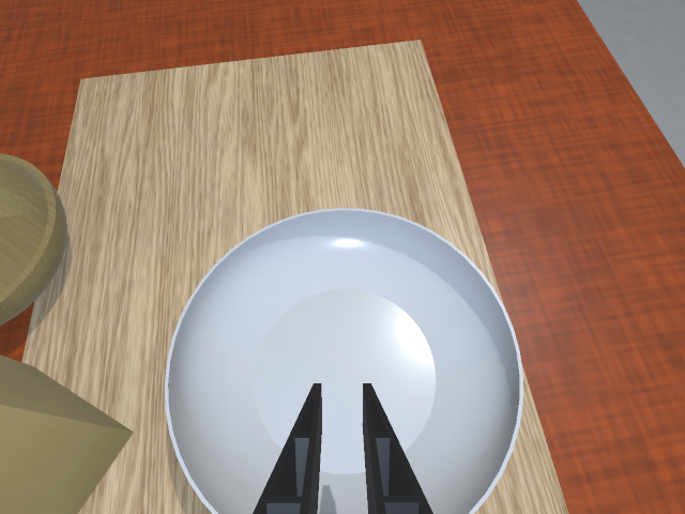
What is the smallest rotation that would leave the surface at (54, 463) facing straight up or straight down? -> Roughly 90 deg
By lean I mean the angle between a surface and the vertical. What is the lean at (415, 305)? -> Roughly 66 deg
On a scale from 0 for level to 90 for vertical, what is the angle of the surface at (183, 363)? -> Roughly 73 deg
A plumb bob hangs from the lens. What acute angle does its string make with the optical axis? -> Roughly 27 deg
